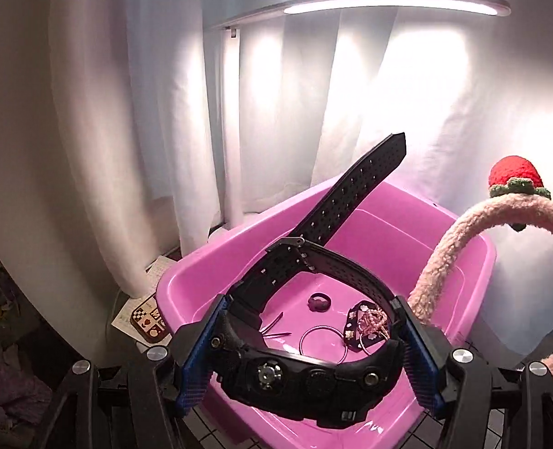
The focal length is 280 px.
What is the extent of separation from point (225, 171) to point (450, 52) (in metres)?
0.39

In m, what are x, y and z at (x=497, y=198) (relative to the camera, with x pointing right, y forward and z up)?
(0.167, 0.165, 0.021)

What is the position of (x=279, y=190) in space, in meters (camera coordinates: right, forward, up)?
(0.006, 0.575, 0.070)

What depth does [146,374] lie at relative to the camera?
6.7cm

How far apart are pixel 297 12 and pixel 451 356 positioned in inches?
13.66

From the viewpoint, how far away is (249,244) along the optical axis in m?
0.33

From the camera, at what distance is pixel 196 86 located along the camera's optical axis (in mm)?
336

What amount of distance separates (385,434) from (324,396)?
5.35 inches

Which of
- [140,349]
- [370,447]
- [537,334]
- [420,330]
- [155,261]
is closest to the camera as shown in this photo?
[420,330]

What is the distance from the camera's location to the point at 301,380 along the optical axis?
73mm

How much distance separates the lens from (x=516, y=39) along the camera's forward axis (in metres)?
0.19

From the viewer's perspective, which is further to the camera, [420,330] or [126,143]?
[126,143]

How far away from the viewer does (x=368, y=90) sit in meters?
0.36

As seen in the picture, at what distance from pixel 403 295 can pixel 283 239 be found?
412 mm

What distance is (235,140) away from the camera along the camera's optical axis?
44.0cm

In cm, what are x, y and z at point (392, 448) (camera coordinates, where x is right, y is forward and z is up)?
(7.5, 13.6, -15.7)

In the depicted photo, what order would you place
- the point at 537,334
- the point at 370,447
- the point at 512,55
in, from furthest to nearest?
the point at 537,334 > the point at 512,55 > the point at 370,447

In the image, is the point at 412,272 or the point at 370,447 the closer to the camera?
the point at 370,447

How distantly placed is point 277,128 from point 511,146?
38.1 centimetres

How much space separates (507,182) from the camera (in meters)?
0.17

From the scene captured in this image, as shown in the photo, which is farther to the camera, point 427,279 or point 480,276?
point 480,276

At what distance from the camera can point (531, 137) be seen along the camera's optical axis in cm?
23.4

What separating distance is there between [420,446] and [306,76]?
24.18 inches
